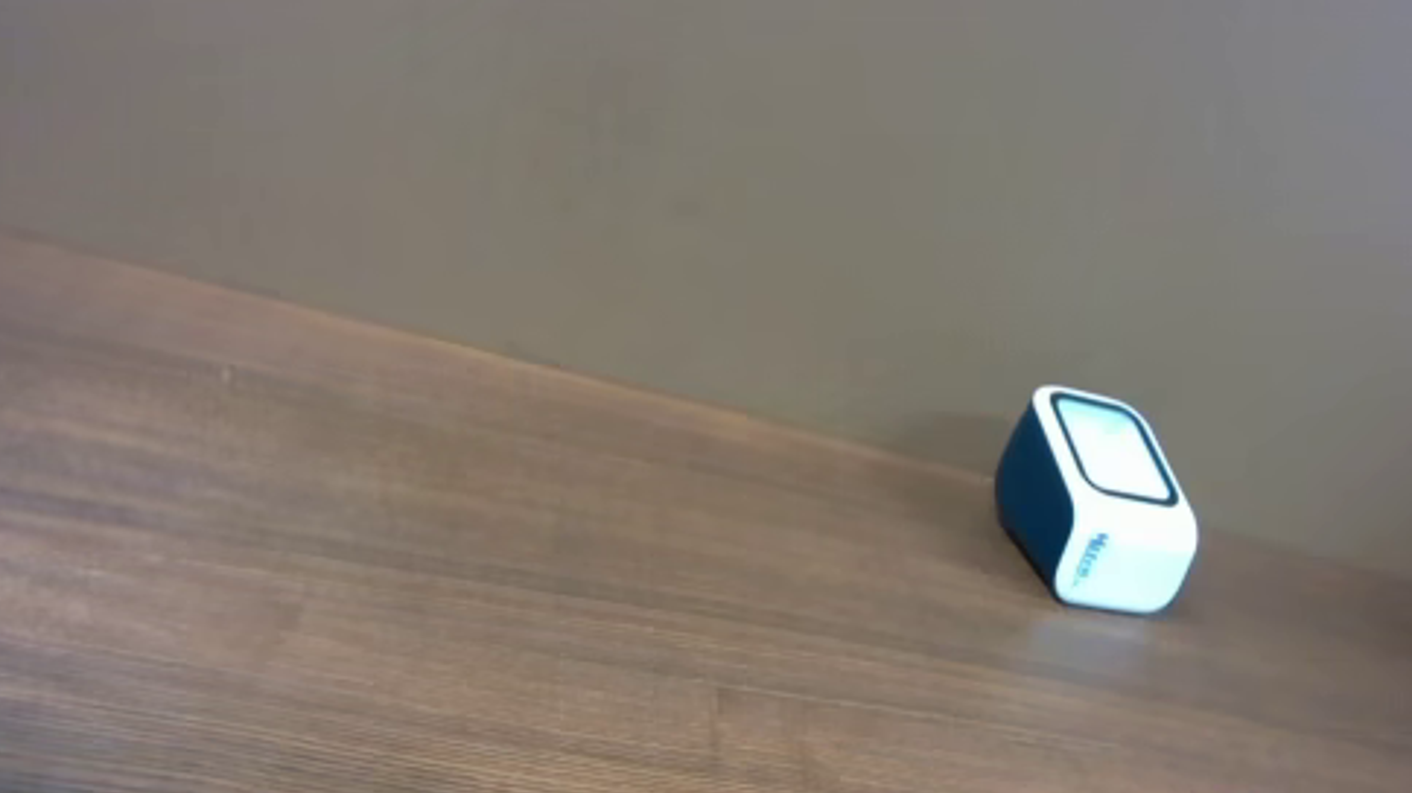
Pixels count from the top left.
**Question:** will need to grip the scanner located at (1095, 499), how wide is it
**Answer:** Something like 3.9 inches.

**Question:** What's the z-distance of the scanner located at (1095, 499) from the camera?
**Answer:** 20.6 inches from the camera.

